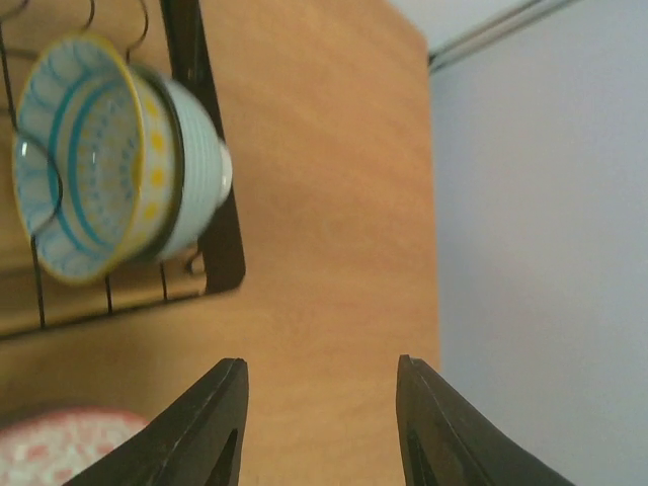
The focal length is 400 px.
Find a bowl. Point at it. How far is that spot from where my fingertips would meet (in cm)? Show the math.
Where the fingertips would meet: at (323, 381), depth ≈ 9.5 cm
Bowl: at (95, 197), depth ≈ 23.0 cm
Forward = object depth - fingertip depth = 23.0 - 9.5 = 13.5 cm
Right of the fingertips ≈ -13.2 cm
Down from the fingertips ≈ -5.8 cm
Total distance = √(forward² + right² + down²) = √(13.5² + (-13.2)² + (-5.8)²) = 19.8 cm
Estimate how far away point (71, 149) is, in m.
0.23
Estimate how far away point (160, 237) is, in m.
0.21
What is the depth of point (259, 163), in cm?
36.9
